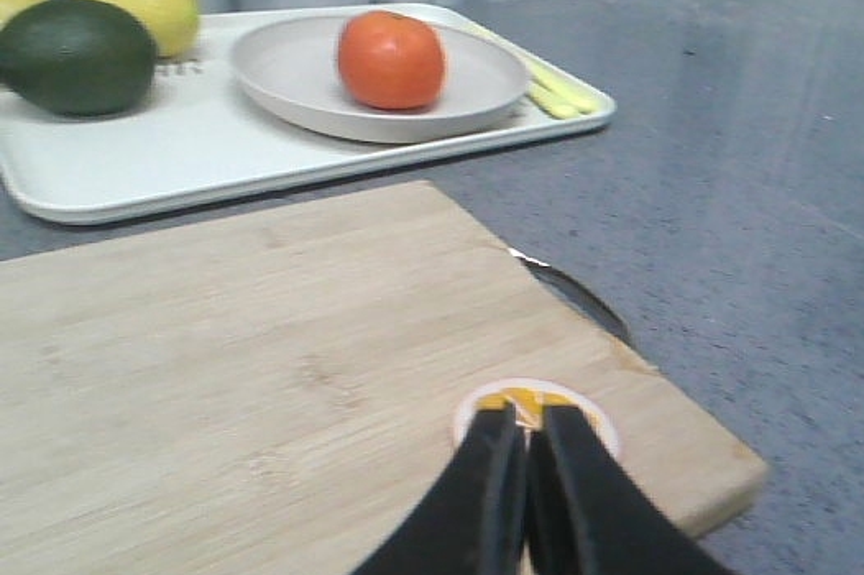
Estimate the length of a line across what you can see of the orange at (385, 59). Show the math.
Real size: about 6.8 cm
Opposite edges: (337, 59), (444, 59)
Size in the image = 444 - 337 = 107 px
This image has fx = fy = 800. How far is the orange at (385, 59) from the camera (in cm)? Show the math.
Distance = focal length * real size / size in the image = 800 * 6.8 / 107 = 50.8 cm
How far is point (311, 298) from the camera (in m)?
0.34
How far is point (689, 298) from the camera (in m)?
0.40
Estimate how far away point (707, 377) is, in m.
0.35
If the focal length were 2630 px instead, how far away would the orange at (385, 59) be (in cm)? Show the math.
Distance = focal length * real size / size in the image = 2630 * 6.8 / 107 = 167.1 cm
